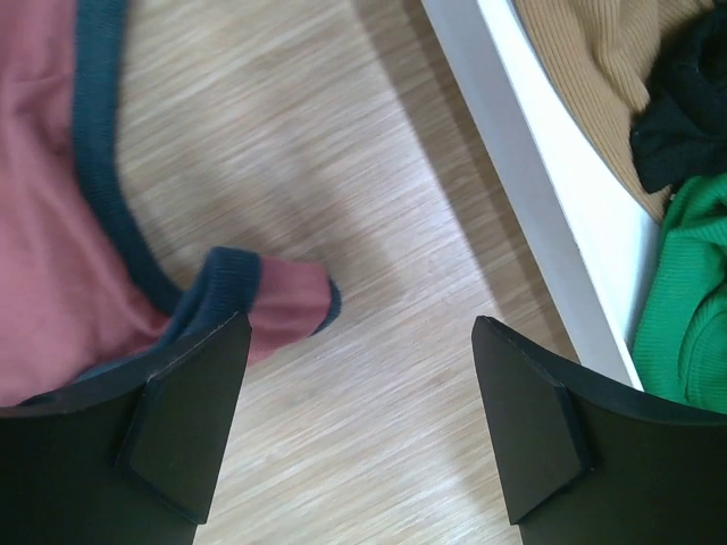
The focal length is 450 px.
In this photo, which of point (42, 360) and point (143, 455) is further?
point (42, 360)

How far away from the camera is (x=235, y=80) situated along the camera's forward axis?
18.2 centimetres

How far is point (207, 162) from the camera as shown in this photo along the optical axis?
0.614 ft

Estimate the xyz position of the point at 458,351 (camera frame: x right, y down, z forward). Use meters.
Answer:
(0.046, 0.039, 0.221)

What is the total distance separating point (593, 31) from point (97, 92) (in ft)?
0.602

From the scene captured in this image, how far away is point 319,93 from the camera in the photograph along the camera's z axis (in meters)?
0.186

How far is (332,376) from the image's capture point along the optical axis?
21.6 centimetres

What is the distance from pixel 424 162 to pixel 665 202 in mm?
98

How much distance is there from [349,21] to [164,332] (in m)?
0.148

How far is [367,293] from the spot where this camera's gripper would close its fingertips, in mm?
60

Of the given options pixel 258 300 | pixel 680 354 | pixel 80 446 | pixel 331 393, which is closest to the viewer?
pixel 80 446

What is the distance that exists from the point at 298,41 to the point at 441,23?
0.065 meters

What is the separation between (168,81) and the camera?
17.9 cm

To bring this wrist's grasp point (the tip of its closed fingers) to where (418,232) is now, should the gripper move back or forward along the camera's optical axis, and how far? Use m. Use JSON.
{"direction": "forward", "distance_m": 0.055}

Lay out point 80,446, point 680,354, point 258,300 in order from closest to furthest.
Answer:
point 80,446, point 258,300, point 680,354

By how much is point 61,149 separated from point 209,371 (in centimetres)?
12.6

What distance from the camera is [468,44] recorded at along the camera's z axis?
13.7 centimetres

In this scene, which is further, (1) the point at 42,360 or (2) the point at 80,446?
(1) the point at 42,360

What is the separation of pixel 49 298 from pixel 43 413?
6.30 inches

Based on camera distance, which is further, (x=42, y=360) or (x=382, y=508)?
(x=382, y=508)

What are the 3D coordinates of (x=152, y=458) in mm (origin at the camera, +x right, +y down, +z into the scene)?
(-42, 37, 87)

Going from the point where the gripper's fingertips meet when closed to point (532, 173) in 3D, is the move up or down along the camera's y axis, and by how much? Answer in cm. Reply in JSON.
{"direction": "up", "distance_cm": 5.0}

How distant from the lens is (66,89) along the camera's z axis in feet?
0.570

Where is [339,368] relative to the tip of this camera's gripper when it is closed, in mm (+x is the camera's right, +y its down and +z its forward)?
(-10, 29, 66)

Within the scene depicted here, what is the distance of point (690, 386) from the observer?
179mm

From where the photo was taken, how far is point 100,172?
18.1 centimetres

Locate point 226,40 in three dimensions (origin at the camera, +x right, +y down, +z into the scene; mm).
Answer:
(-56, -93, 178)
